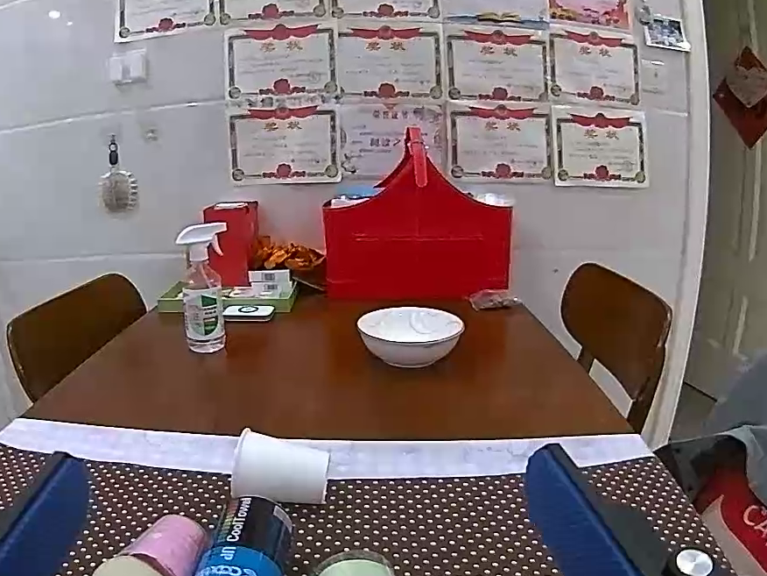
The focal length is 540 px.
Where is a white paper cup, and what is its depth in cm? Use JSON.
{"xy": [282, 465], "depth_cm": 49.7}
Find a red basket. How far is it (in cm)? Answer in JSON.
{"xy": [417, 242], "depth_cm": 113.9}
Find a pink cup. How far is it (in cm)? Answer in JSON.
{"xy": [173, 548], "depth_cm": 37.0}
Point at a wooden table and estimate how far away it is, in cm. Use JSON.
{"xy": [304, 381], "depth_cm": 78.9}
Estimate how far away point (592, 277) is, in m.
1.09
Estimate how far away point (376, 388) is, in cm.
75.1
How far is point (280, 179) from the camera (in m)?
1.33
